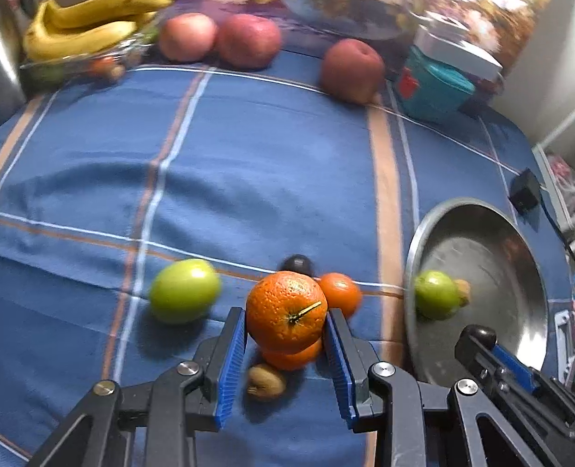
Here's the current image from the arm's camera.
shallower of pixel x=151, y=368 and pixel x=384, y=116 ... pixel x=151, y=368
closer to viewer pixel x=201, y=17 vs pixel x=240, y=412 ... pixel x=240, y=412
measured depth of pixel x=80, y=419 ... 49 millimetres
